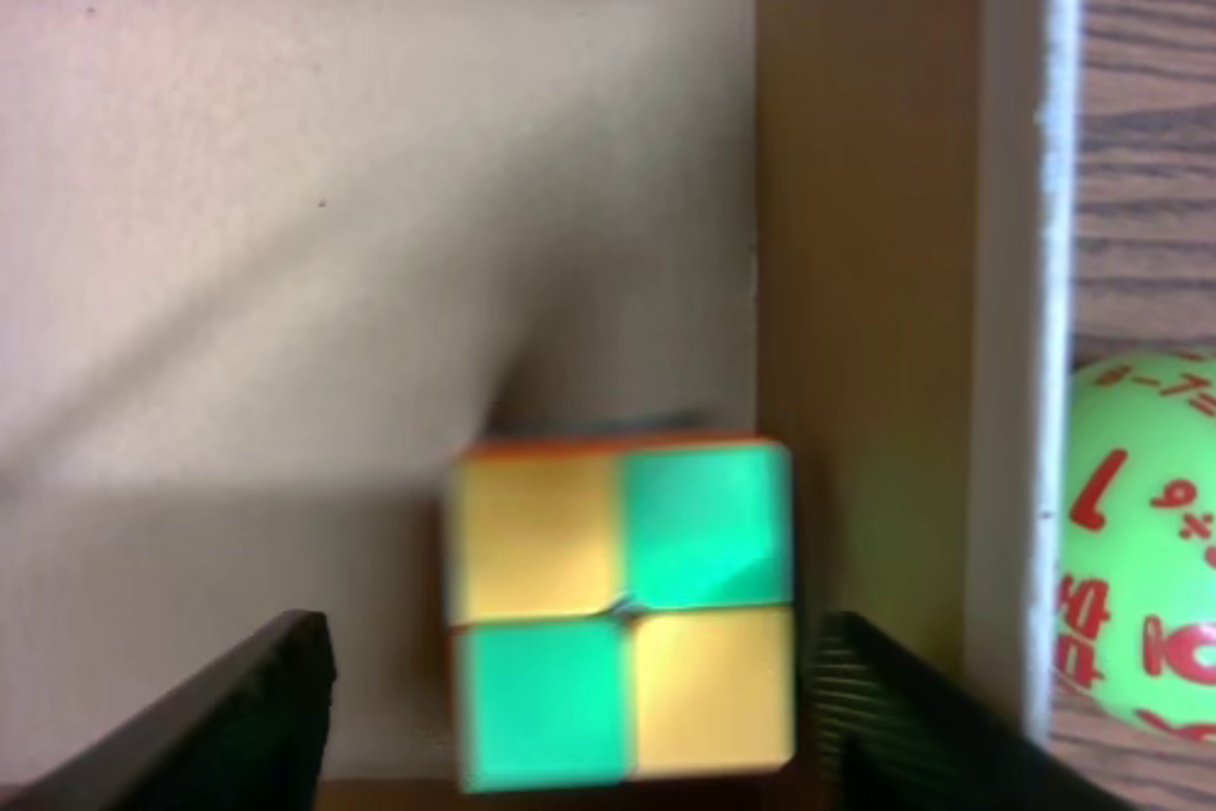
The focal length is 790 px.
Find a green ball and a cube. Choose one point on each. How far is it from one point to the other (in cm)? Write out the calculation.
Green ball: at (1202, 583), depth ~ 11.1 cm
Cube: at (617, 539), depth ~ 9.9 cm
Offset in the image plane ~ 8.5 cm
Depth offset = 11.1 - 9.9 = 1.2 cm
Straight-line distance = sqrt(offset in the image plane**2 + depth offset**2) = sqrt(8.5**2 + 1.2**2) = 8.6 cm
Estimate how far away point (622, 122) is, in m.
0.164
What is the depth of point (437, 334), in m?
0.169
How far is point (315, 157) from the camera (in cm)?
16.5
